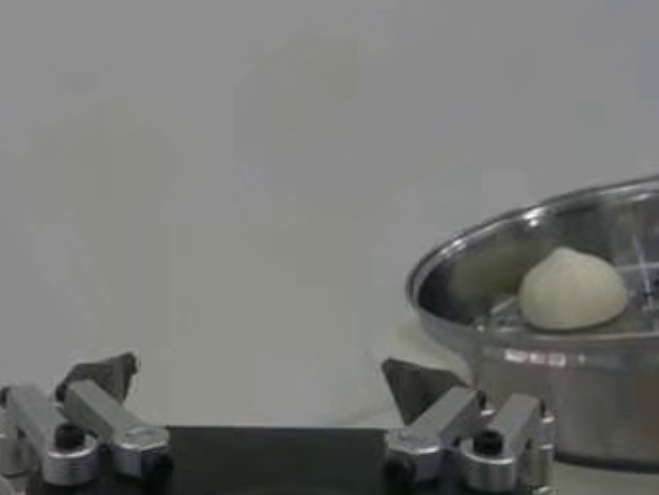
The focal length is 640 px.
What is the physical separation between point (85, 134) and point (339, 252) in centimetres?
29.8

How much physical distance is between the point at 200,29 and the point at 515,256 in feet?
1.222

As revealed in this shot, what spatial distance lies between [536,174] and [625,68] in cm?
13.9

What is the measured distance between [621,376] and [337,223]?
0.394 m

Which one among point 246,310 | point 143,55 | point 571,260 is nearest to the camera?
point 571,260

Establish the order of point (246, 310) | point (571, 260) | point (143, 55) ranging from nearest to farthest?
point (571, 260) < point (143, 55) < point (246, 310)

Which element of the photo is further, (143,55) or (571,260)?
(143,55)

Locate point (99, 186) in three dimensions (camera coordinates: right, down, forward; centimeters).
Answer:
(-24.5, -6.4, 64.8)

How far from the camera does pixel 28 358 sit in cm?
67.6

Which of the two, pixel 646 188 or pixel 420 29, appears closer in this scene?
pixel 646 188

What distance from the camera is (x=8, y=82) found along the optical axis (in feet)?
2.008

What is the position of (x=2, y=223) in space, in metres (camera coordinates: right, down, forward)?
(-0.351, -0.025, 0.641)

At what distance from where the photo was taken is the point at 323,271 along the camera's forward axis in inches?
27.67

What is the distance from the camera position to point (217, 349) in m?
0.705

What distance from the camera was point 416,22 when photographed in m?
0.658

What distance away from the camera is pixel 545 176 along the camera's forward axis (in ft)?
2.336

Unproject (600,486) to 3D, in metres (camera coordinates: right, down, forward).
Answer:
(0.140, 0.125, 0.365)

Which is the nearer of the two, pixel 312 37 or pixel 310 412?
pixel 312 37

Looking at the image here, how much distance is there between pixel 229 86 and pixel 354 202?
0.594 ft

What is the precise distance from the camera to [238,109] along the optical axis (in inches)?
25.68

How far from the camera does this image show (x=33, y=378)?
0.682 meters

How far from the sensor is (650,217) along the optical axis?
1.823 ft

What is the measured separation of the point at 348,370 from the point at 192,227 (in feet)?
0.780
